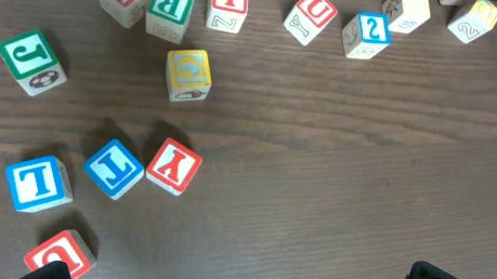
For a two-finger grasp, how wide is the block at (x=27, y=53)? Give it in cm. Digits only.
3.0
What's the z-distance of the block at (x=27, y=53) from the camera? Give it in cm. Digits only.
23.9
